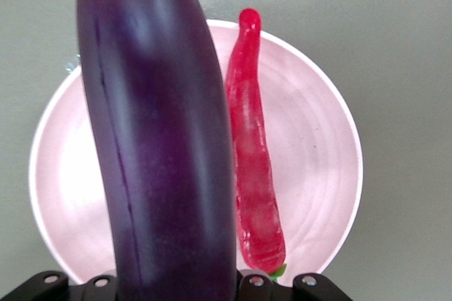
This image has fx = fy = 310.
to reach the eggplant the gripper should move how much each direction in its frame
Roughly is fine. Left 0 cm, up 7 cm, back 9 cm.
